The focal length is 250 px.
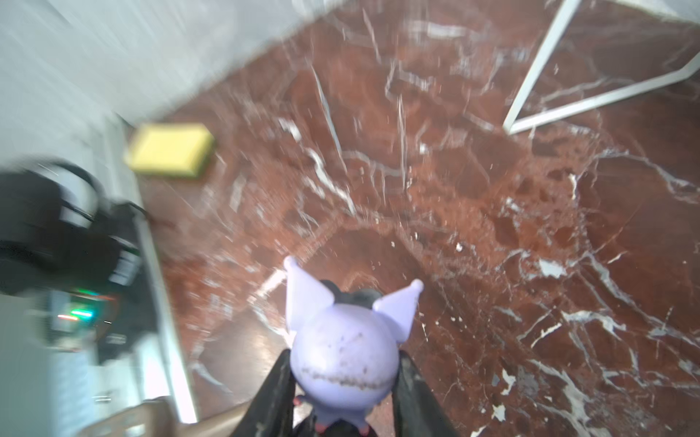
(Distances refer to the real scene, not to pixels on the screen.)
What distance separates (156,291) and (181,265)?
3.7 cm

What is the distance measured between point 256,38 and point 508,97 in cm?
48.3

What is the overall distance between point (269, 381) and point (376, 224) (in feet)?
0.700

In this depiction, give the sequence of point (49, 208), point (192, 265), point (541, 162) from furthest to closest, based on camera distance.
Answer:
point (192, 265), point (541, 162), point (49, 208)

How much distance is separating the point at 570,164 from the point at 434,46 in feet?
0.825

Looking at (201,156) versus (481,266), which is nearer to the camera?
(481,266)

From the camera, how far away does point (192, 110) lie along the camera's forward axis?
1.419 ft

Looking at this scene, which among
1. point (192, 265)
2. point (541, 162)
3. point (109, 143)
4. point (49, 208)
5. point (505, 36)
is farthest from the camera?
point (109, 143)

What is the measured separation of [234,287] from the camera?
0.278m

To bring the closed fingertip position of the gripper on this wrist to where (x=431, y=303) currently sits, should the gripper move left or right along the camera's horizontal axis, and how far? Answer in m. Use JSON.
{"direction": "right", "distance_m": 0.086}

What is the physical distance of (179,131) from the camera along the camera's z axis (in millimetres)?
377

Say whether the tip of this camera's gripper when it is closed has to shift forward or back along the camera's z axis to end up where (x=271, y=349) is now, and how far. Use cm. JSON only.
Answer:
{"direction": "forward", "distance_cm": 14.8}

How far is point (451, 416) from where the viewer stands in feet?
0.641

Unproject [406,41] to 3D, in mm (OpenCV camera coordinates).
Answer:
(106, -272, 400)

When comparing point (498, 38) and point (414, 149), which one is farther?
point (498, 38)

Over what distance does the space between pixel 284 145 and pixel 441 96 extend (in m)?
0.226

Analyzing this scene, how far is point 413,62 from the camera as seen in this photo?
0.376m

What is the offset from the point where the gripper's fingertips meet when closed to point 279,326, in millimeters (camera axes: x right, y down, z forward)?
(-62, 50, 156)

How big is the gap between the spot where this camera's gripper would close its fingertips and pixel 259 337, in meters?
0.185

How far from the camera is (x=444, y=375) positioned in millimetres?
207

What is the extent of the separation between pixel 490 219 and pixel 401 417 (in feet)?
0.755

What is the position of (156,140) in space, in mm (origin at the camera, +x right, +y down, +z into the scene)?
(-283, -115, 379)

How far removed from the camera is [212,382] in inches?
9.42

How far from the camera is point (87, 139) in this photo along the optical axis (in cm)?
45.4

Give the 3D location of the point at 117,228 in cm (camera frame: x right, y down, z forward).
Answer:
(-29.2, 1.0, 32.2)

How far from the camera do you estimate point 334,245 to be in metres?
0.275

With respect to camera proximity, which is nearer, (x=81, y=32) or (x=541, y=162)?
(x=541, y=162)
